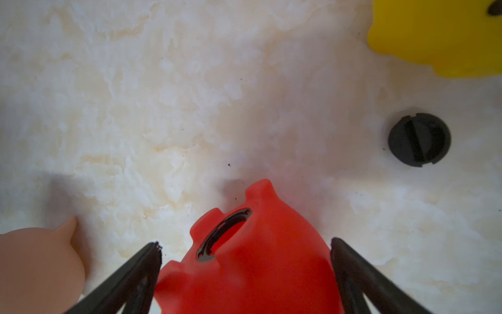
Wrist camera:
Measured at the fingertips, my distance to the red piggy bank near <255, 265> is 14 mm.
